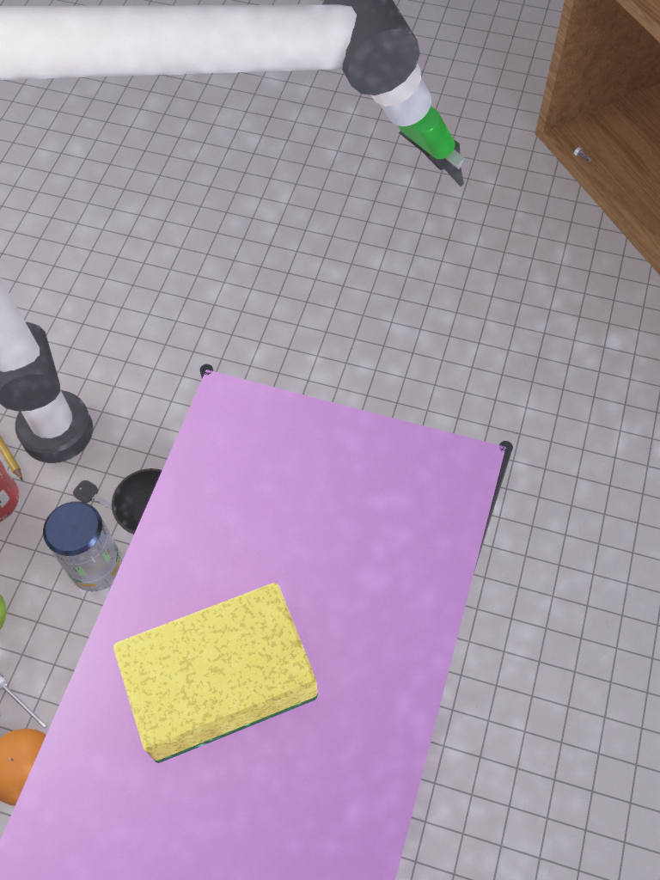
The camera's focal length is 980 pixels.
Say which is nearer to the lens: the key near (89,493) or the sponge near (215,672). Answer: the sponge
What distance separates the can near (82,546) from the camera? A rough figure will do. Don't use digits. Answer: forty-two inches
Could you estimate how far the spot at (17,70) is from the camera? A rough figure will do. Don't use digits. Answer: thirty-one inches
Can you tell how far the spot at (462,360) is from the camera? A rough figure will do. Don't use digits. Answer: fifty-two inches
